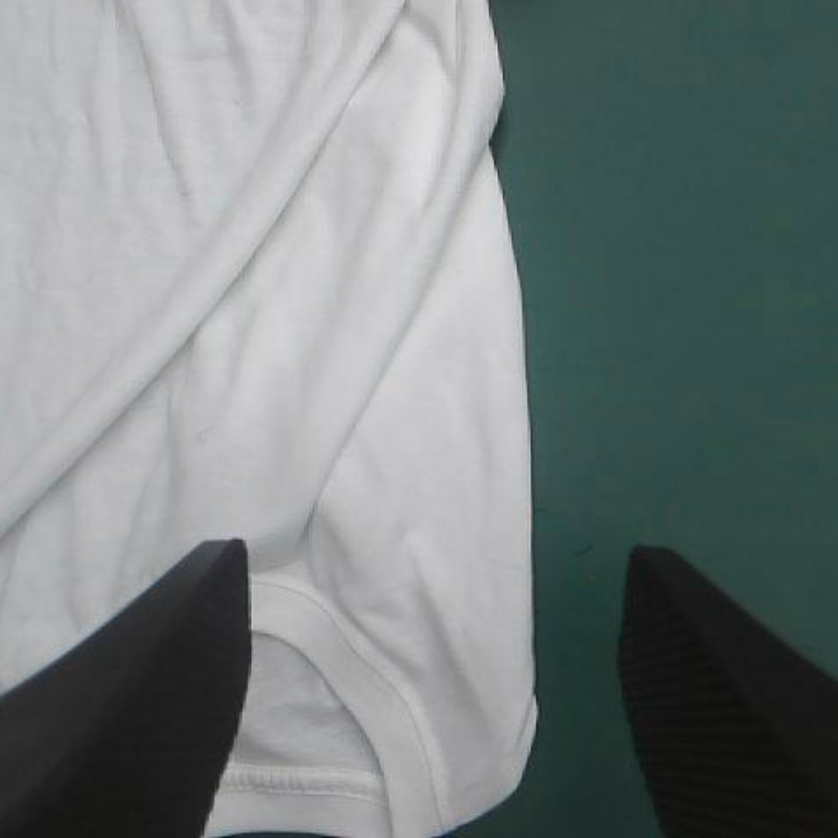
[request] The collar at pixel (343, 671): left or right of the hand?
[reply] left
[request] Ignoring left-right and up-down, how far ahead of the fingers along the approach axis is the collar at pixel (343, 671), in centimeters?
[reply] 18.1
